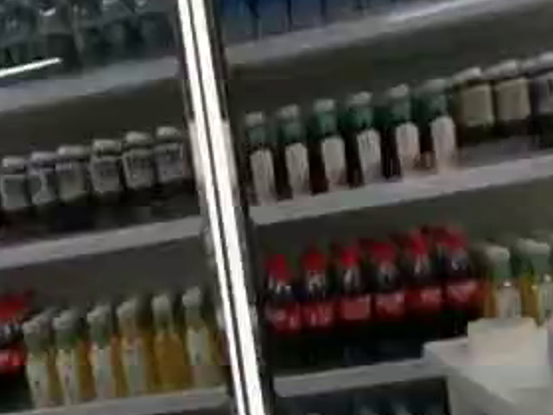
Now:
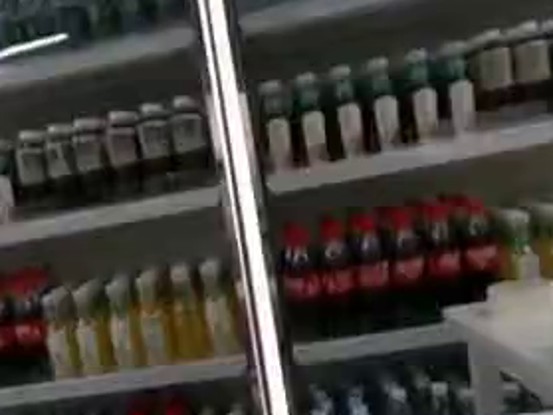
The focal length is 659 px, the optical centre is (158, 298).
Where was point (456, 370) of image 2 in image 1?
[437, 405]
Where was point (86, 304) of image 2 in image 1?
[66, 332]
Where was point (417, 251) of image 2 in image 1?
[398, 284]
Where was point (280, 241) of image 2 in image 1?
[262, 272]
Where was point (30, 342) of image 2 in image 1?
[9, 369]
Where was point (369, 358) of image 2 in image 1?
[351, 391]
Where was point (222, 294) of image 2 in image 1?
[204, 325]
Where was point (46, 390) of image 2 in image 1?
out of view
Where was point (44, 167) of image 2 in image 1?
[27, 193]
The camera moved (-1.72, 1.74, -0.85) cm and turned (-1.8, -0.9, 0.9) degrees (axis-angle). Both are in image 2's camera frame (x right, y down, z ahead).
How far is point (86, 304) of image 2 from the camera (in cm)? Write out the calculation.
Same point in image 1: (66, 332)
Lens distortion: small
Corrected for the turn = (66, 332) rotated by (1.8, 0.9, -0.9) degrees = (77, 313)
Shift in x = 77 - 86 = -9 px, too small to triangulate
Depth by eye ~ 145.2 cm
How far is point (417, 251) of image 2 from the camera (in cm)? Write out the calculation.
Same point in image 1: (398, 284)
Lens distortion: small
Corrected for the turn = (398, 284) rotated by (1.8, 0.9, -0.9) degrees = (410, 259)
Shift in y = 259 - 251 = 8 px, too small to triangulate
Depth by eye ~ 132.5 cm
